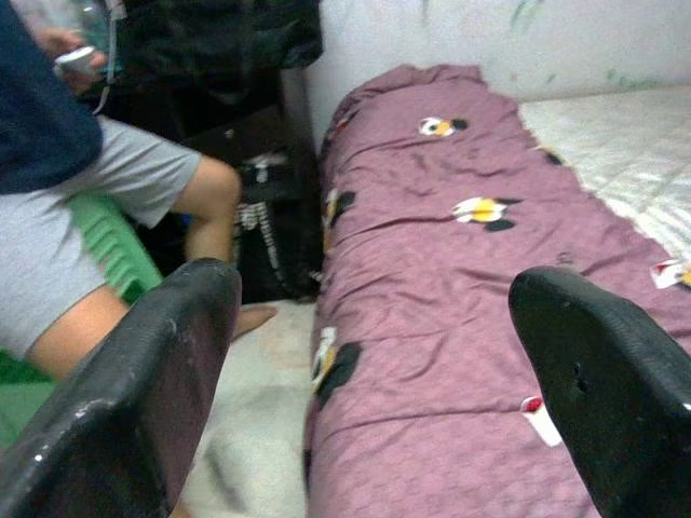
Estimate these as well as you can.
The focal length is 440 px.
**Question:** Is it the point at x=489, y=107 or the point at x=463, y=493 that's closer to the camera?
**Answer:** the point at x=463, y=493

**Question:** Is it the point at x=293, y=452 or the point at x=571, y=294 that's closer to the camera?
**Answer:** the point at x=571, y=294

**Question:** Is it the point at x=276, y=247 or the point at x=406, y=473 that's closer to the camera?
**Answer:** the point at x=406, y=473

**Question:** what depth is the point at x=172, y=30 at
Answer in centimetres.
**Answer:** ~97.9 centimetres

